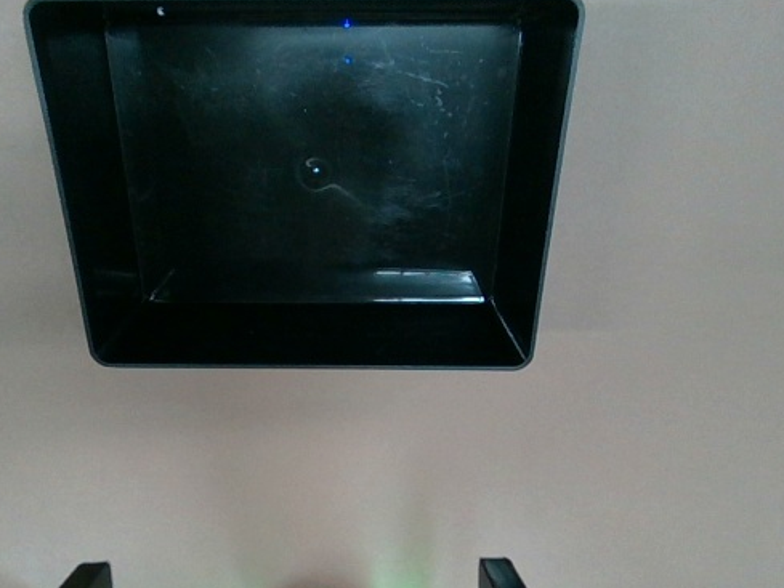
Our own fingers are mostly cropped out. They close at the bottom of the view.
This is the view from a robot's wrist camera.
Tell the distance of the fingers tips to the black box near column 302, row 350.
~31.5 centimetres
